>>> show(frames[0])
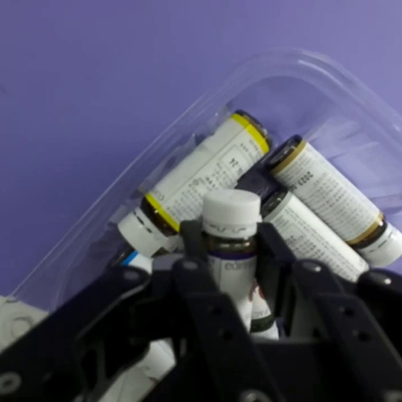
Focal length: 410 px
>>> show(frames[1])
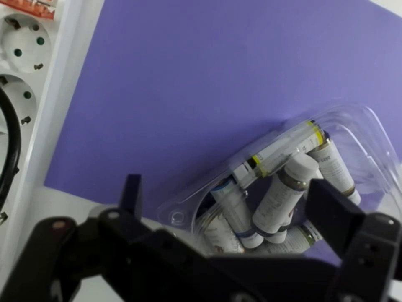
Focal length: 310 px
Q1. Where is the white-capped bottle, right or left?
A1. right

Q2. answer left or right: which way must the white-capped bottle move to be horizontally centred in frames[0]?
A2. left

